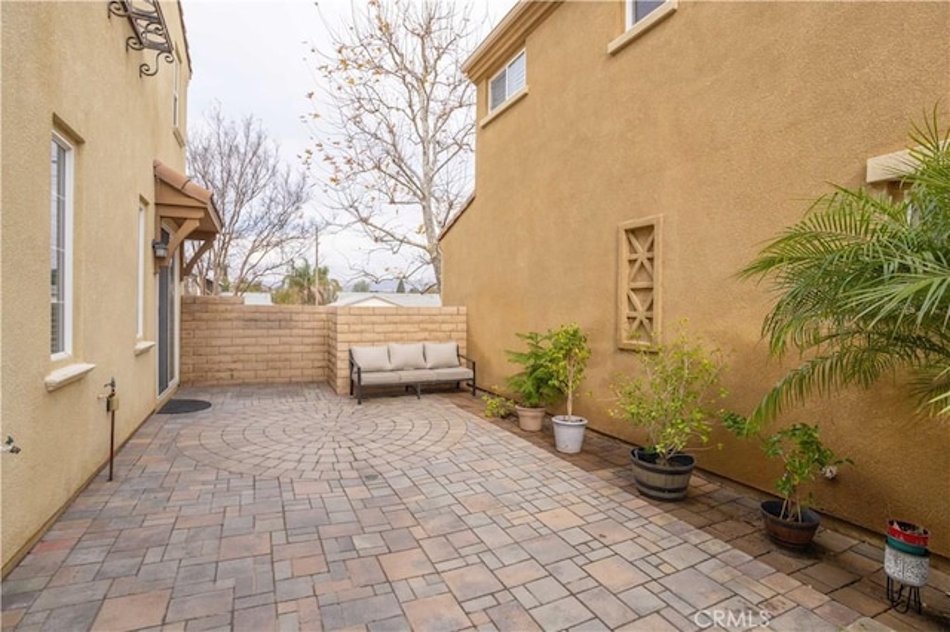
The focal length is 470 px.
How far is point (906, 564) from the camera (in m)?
2.50
